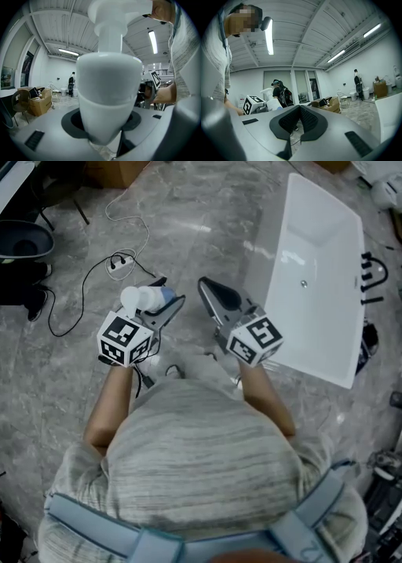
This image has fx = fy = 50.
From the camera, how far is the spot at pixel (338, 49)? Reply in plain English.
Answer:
Relative to the camera, the spot at pixel (338, 49) sits at a depth of 1.9 meters.
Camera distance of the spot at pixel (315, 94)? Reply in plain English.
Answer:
The spot at pixel (315, 94) is at a depth of 3.3 meters.
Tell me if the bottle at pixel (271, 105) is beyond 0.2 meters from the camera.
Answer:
no
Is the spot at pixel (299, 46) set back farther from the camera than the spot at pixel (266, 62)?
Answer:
no
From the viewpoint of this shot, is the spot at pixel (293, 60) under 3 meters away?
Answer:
yes
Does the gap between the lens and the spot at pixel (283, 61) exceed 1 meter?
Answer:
yes
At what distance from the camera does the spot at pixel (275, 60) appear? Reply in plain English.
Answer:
The spot at pixel (275, 60) is at a depth of 2.2 meters.
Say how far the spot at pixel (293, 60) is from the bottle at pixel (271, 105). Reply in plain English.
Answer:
The segment joining the spot at pixel (293, 60) and the bottle at pixel (271, 105) has a length of 2.6 meters.
